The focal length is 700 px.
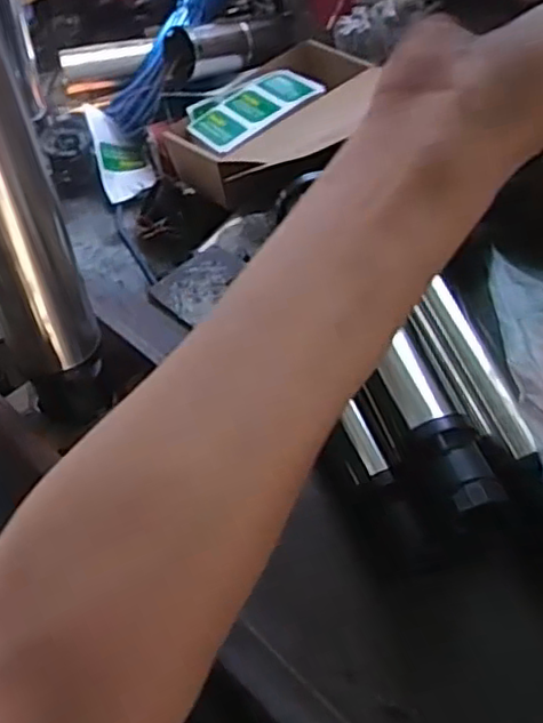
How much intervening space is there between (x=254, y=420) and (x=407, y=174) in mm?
102

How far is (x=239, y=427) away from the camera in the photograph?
0.23 meters

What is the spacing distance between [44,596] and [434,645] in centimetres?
46.6

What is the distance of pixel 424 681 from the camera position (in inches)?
22.24

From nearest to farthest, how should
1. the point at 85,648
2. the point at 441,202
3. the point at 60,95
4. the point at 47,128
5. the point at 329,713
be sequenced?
the point at 85,648 < the point at 441,202 < the point at 329,713 < the point at 47,128 < the point at 60,95

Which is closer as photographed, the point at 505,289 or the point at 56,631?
the point at 56,631

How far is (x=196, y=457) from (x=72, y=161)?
0.96m

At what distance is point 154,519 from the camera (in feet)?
0.72

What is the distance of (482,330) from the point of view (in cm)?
71.3

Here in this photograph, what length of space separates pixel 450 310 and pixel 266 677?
0.39 meters

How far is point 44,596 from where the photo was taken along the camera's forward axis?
0.699 ft

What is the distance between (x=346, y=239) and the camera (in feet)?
0.83

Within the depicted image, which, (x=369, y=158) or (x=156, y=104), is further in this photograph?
(x=156, y=104)

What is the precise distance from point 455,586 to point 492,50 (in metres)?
0.50

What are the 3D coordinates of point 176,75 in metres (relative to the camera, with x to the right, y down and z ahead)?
(-0.145, -0.422, 1.083)

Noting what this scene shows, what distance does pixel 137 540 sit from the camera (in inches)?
8.54

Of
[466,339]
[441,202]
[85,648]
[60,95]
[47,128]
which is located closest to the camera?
[85,648]

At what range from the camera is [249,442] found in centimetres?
22.8

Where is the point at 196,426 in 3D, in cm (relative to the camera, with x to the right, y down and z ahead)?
(-2.5, 2.2, 22.6)

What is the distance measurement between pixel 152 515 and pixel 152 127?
3.157 feet

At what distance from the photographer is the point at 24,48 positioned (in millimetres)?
1133

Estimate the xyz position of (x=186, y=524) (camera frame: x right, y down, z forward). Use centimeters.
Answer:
(-2.7, 5.3, 21.8)

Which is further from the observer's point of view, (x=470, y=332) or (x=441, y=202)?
(x=470, y=332)
